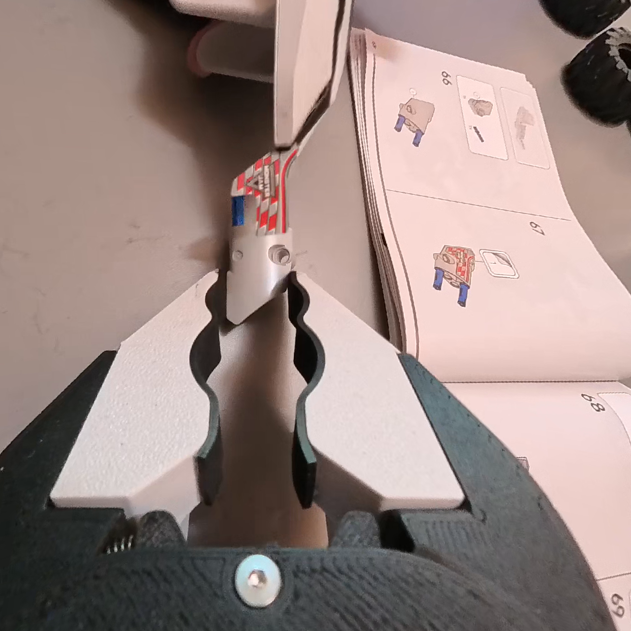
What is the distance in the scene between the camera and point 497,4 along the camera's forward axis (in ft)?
0.93

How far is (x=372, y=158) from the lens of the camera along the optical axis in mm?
198

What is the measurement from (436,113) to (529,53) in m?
0.11

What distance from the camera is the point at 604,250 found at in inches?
9.78

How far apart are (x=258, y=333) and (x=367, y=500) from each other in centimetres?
9.4

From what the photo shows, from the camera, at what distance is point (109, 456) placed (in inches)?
2.54

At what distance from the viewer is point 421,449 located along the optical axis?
7.5 cm

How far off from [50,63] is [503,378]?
0.777ft

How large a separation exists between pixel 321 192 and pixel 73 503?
159 mm

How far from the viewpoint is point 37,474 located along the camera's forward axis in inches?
2.35

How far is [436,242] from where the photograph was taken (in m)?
0.19

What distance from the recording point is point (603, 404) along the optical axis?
0.635 feet

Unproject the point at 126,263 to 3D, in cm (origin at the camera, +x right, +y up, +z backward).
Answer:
(-7.3, 2.0, -13.8)

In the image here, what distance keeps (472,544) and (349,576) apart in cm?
2.1

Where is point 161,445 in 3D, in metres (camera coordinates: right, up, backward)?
(-0.029, -0.024, -0.068)

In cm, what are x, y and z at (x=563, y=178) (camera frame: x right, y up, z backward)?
(14.2, 8.1, -25.4)

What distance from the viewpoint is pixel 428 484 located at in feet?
0.23

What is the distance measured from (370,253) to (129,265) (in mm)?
106
